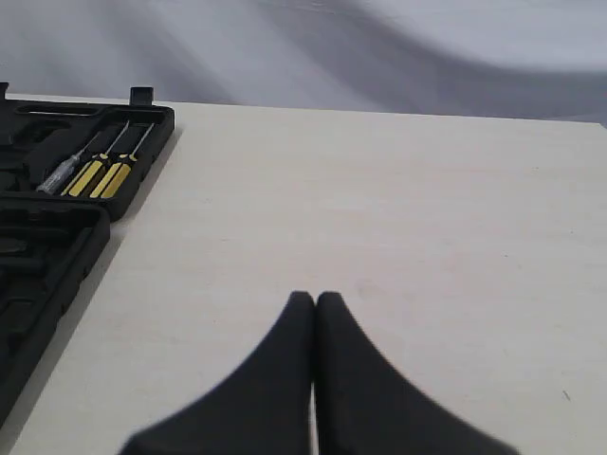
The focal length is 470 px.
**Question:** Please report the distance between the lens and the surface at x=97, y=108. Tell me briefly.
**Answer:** 22.1 in or so.

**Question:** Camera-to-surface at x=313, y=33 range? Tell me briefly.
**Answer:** I'd estimate 31.9 in.

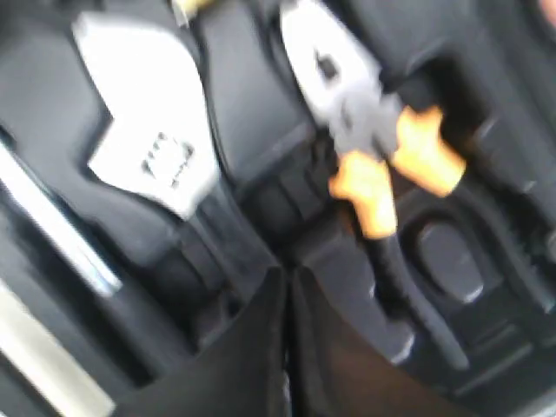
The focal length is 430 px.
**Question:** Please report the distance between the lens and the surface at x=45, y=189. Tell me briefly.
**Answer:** 5.8 in or so.

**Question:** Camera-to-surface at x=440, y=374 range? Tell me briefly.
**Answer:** I'd estimate 7.1 in.

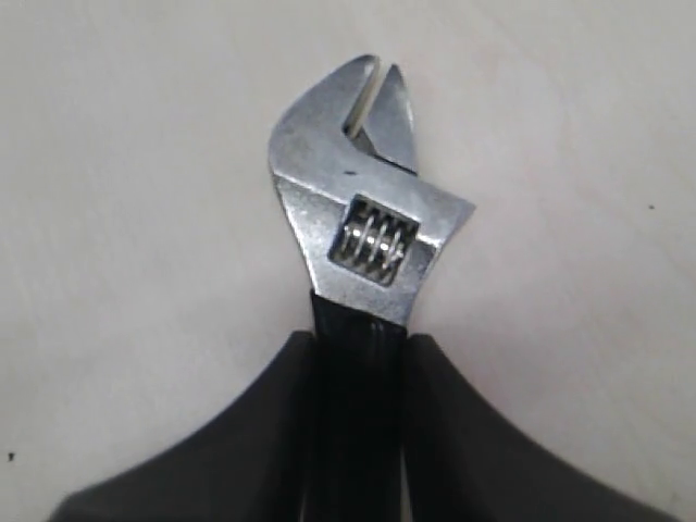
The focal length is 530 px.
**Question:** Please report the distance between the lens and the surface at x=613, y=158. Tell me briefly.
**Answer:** 5.2 in or so.

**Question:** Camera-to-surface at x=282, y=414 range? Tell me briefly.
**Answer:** I'd estimate 3.2 in.

